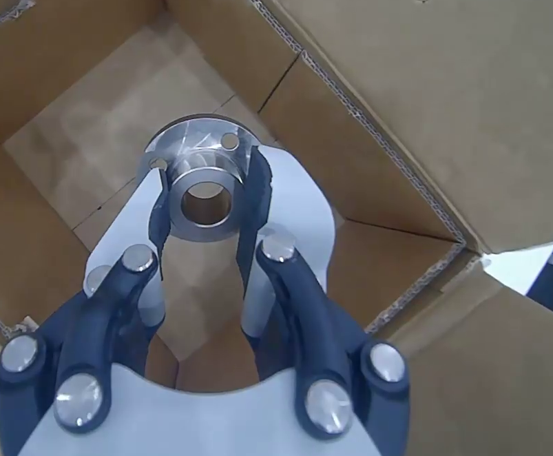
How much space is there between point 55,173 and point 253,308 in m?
0.30

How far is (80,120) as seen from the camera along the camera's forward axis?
0.959 feet

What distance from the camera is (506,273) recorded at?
15.77 inches

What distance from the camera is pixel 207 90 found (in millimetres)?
313

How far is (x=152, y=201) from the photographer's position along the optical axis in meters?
0.10

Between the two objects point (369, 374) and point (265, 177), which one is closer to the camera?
point (369, 374)

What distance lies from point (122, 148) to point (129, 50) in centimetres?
10.1

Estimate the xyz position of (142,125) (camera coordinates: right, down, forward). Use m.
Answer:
(-0.135, -0.102, 0.305)

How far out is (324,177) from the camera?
0.32m

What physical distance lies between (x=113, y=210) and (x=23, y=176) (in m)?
0.10

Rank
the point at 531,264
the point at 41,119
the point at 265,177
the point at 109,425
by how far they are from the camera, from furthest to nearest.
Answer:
the point at 531,264
the point at 41,119
the point at 265,177
the point at 109,425

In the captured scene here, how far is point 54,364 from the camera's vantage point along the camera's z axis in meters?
0.07

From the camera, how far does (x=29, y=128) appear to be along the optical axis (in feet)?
0.92

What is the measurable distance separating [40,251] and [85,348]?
225mm

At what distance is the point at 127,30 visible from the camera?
278 millimetres

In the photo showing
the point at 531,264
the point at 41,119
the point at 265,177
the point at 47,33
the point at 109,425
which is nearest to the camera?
the point at 109,425

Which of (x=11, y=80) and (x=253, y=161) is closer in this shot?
(x=253, y=161)

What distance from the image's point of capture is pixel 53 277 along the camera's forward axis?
0.23m

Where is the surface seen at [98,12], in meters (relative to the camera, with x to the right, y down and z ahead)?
(-0.147, -0.178, 0.228)

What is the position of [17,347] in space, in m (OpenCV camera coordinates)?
(-0.055, 0.026, 0.064)

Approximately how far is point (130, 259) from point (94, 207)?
0.884ft

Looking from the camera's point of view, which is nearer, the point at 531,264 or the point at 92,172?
the point at 92,172

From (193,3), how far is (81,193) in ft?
0.69
